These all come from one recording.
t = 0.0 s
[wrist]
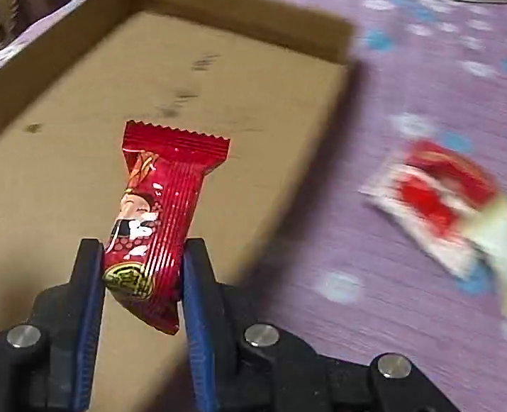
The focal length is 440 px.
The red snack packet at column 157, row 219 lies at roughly twelve centimetres from the camera.
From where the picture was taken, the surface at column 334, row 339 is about twenty centimetres away.
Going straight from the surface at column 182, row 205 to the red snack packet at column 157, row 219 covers one centimetre.
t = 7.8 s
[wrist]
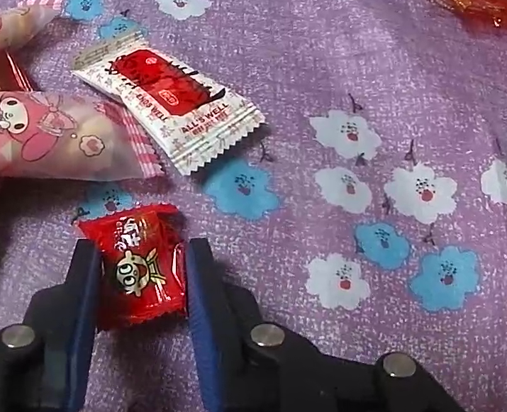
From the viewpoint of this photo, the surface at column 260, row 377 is eight centimetres away.
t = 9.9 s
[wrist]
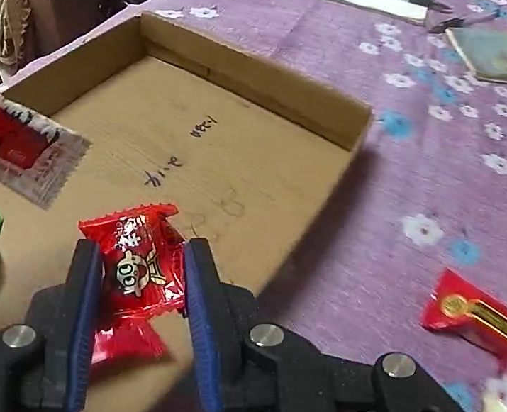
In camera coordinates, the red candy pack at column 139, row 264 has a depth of eleven centimetres.
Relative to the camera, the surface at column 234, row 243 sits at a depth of twenty-four centimetres.
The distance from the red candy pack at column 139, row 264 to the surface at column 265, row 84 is twenty-one centimetres.
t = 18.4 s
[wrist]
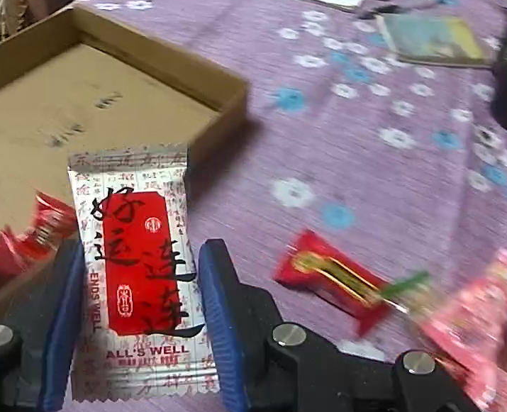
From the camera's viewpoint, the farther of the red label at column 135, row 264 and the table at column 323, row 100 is the table.
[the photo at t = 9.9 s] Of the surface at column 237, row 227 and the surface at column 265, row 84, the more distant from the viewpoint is the surface at column 265, row 84.
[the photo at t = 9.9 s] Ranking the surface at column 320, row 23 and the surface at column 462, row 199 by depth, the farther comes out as the surface at column 320, row 23.
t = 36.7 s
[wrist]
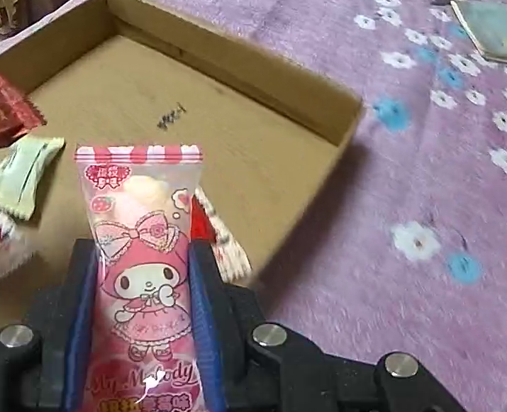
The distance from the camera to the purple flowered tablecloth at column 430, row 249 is twenty-two centimetres.
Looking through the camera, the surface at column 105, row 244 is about eleven centimetres away.
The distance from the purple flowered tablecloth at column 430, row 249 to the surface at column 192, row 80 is eighteen centimetres.
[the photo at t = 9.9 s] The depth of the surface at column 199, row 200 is twenty-five centimetres.
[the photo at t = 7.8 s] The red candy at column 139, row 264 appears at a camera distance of twelve centimetres.
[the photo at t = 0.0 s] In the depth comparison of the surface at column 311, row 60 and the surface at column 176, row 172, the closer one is the surface at column 176, row 172.
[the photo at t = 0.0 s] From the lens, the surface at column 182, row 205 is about twelve centimetres away.
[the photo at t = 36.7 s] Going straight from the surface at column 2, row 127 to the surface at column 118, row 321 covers eight centimetres.
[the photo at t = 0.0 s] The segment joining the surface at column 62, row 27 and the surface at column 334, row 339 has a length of twenty-nine centimetres.
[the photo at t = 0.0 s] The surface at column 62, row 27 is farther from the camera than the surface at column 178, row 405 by eleven centimetres.
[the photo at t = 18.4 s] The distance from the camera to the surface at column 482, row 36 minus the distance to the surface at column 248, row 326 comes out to thirty-two centimetres.
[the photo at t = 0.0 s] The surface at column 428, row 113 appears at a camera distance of twenty-eight centimetres.
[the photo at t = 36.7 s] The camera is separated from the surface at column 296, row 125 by twenty-six centimetres.
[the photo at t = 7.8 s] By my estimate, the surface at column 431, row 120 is sixteen centimetres from the camera.
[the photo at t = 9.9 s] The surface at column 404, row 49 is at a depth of thirty-eight centimetres.
